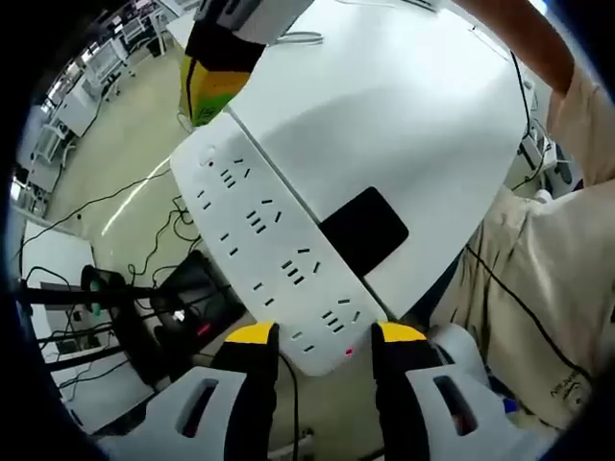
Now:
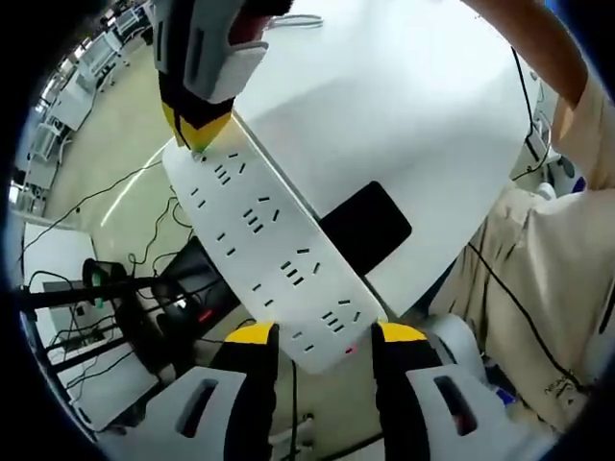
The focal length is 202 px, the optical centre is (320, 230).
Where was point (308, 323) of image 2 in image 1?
[308, 322]
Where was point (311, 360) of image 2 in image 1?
[311, 361]
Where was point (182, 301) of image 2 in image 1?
[180, 313]
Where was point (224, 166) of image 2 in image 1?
[229, 171]
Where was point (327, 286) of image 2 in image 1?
[327, 285]
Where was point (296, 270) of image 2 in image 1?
[297, 269]
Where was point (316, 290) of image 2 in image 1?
[316, 289]
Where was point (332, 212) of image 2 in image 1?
[331, 216]
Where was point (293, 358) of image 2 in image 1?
[293, 363]
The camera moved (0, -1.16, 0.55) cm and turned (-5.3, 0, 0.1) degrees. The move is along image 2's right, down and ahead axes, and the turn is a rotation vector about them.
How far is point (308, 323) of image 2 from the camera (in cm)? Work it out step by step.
In image 1: (308, 322)
Lens distortion: too large to triangulate
Estimated depth ≈ 12.3 cm
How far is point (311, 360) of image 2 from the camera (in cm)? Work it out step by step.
In image 1: (311, 361)
Lens distortion: too large to triangulate
Estimated depth ≈ 12.1 cm
